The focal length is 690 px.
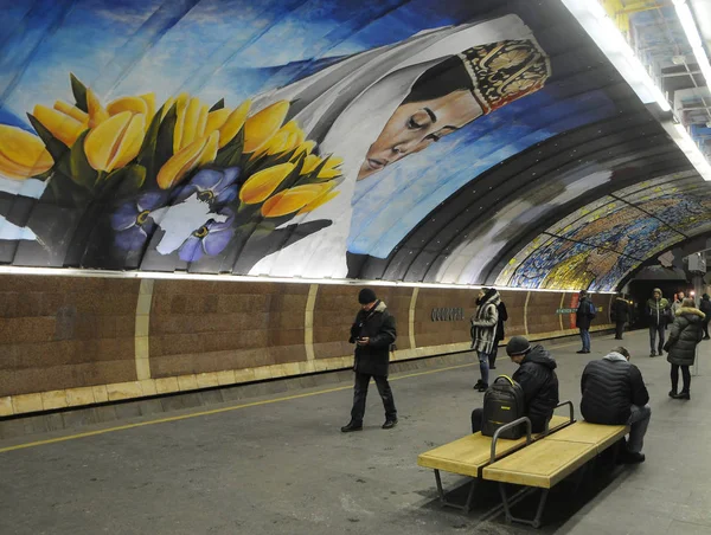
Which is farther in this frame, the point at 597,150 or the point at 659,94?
the point at 597,150

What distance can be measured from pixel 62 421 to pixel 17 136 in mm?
3484

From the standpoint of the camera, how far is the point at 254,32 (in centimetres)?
801

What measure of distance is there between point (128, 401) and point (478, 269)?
1397 centimetres

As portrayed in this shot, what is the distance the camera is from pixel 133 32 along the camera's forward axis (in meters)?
7.14

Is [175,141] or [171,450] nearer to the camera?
[171,450]

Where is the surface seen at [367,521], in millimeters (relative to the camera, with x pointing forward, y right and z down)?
(4789, 87, 1774)

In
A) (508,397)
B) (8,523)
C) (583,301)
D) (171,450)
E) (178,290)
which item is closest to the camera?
(8,523)

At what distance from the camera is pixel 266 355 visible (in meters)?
12.4

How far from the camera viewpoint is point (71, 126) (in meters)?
7.71

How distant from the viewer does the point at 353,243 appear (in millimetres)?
14703

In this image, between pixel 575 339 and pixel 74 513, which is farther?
pixel 575 339

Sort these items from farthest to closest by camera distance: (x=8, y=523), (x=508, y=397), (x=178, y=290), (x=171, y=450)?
(x=178, y=290) > (x=171, y=450) > (x=508, y=397) > (x=8, y=523)

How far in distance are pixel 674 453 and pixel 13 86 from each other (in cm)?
762

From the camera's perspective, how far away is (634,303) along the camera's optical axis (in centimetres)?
4409

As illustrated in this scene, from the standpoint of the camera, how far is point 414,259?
17.4 meters

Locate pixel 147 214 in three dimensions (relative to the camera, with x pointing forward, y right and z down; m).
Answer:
(9.75, -2.95, -0.75)

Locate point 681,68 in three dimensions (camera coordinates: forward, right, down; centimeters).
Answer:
(1322, 629, -385)

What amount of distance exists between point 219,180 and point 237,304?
2.58m

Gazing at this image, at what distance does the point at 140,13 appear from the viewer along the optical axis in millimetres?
6953

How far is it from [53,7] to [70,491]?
437 centimetres

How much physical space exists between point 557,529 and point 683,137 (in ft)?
43.9

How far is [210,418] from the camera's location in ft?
29.8
